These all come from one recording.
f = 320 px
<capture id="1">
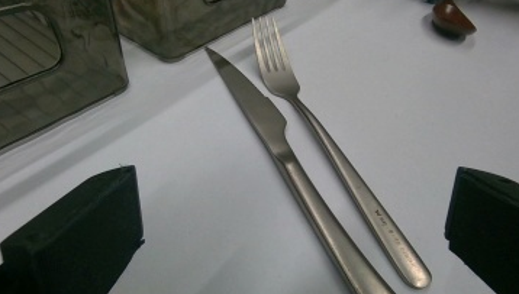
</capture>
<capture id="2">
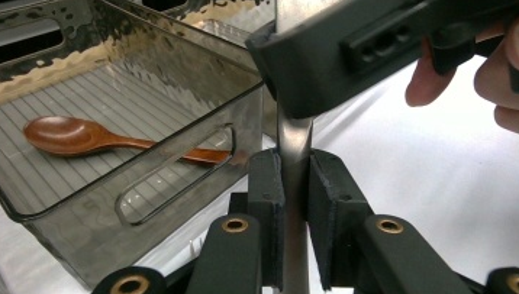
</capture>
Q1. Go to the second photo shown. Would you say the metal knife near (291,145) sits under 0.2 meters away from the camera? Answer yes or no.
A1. yes

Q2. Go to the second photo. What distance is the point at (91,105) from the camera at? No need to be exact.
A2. 0.32 meters

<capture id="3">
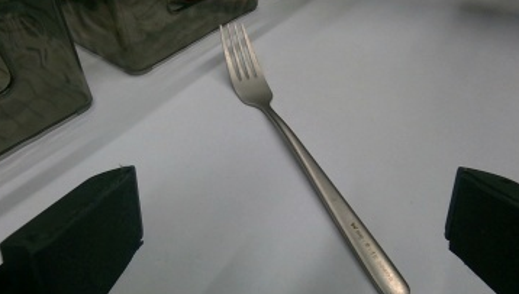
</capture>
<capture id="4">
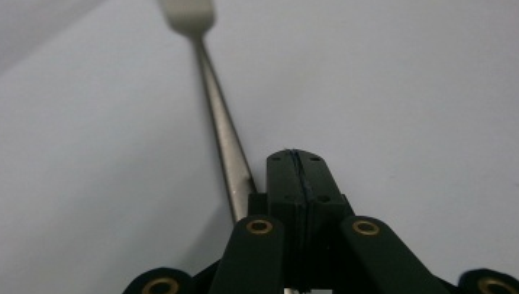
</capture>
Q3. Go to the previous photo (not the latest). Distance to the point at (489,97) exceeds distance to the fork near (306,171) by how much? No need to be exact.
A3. 0.07 meters

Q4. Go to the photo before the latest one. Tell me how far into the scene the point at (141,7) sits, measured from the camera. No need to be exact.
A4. 0.19 meters

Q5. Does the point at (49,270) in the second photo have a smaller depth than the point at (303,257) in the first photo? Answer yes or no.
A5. no

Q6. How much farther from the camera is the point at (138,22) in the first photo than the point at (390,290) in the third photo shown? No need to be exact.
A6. 0.08 meters

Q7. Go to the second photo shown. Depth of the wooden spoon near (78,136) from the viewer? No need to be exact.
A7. 0.26 meters

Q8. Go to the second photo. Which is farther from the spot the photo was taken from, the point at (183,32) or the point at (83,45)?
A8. the point at (83,45)

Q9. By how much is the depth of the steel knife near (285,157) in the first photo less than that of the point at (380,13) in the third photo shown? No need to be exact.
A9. 0.15 meters

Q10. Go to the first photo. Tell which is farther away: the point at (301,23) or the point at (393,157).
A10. the point at (301,23)

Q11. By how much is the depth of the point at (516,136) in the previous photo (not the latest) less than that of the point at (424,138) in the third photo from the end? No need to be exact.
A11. 0.07 meters

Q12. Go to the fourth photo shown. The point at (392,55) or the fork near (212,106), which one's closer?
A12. the fork near (212,106)

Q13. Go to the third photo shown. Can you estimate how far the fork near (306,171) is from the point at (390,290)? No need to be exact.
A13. 0.07 meters

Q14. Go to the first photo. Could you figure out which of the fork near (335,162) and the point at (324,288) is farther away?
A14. the fork near (335,162)

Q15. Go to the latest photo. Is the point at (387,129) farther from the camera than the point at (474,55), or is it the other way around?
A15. the point at (474,55)

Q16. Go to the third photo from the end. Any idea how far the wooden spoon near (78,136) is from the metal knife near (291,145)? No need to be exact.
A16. 0.23 meters

